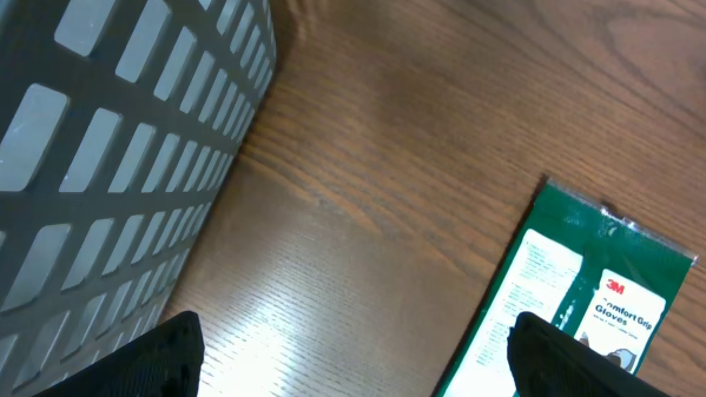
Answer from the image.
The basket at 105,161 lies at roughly 0.117 m from the camera.
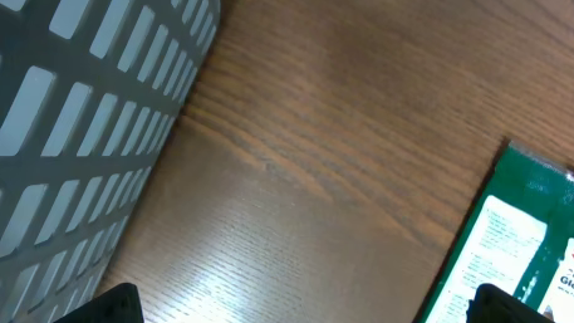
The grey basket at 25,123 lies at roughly 0.118 m from the camera.
